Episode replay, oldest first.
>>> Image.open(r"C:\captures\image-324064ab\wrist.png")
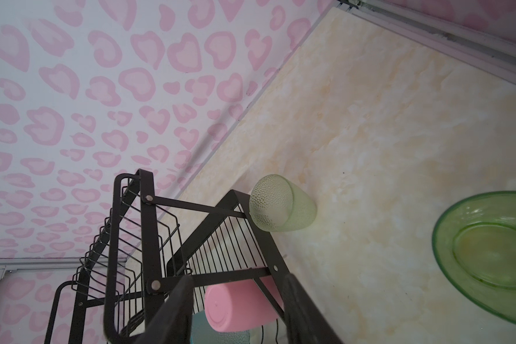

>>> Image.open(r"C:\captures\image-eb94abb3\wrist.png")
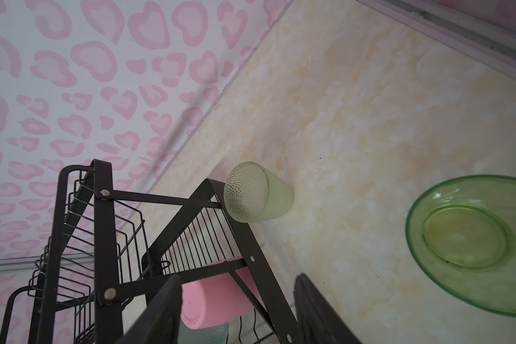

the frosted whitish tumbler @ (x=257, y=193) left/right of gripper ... right
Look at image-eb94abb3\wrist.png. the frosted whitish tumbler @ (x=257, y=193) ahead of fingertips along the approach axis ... 15.0 cm
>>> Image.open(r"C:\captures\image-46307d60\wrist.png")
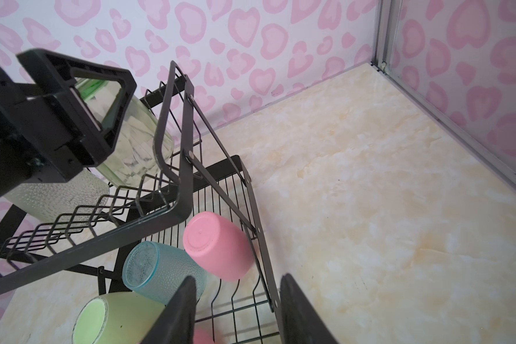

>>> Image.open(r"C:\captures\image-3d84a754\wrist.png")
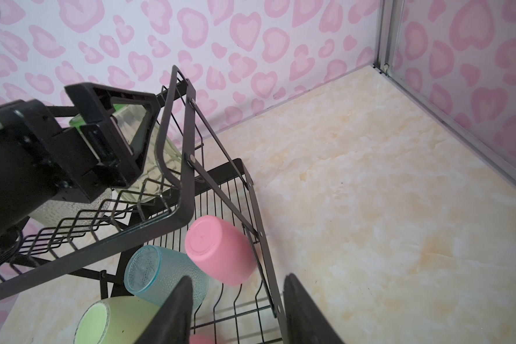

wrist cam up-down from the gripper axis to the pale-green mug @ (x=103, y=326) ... down: 18.5 cm
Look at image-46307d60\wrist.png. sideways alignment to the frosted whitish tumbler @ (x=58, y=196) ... left: 19.8 cm
